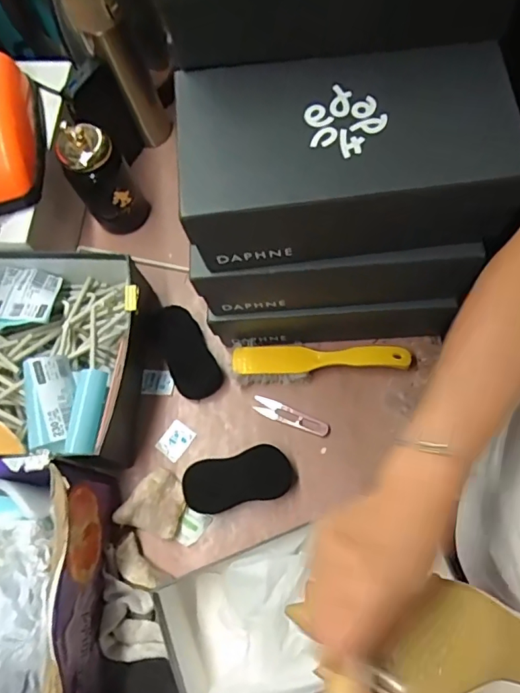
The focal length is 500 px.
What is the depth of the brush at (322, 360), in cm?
64.7
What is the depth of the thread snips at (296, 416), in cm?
64.9
